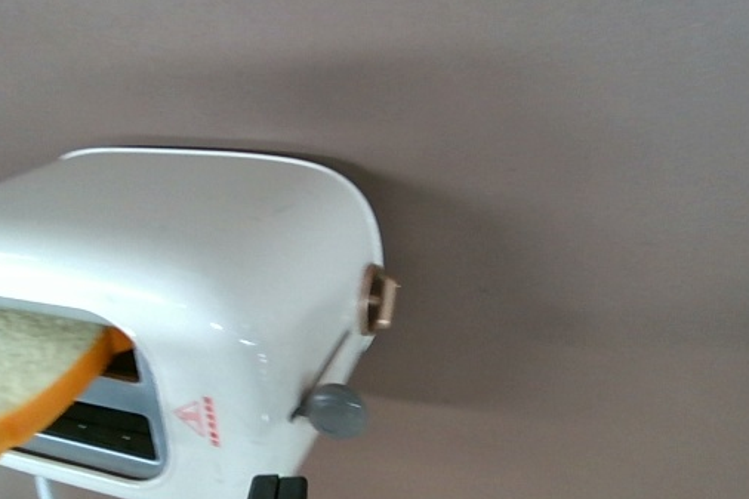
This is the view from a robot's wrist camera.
<question>If this photo were turned upside down, which would then appear higher in it: the toaster or the grey button at [335, 410]?</question>
<answer>The grey button.</answer>
<question>A cursor meant for the grey button at [335, 410] was placed on the toaster by mistake. Which direction, as seen in this photo, corrects it: right or left?</question>
<answer>Right.</answer>
<question>If you ran np.flipud on the photo, which side would the toaster appear on, left or right?</question>
<answer>Left.</answer>
<question>Sorting the grey button at [335, 410] and the toaster by pixel row counted from the top, largest first, which ends up first in the list: the grey button at [335, 410] or the toaster?</question>
<answer>The grey button.</answer>
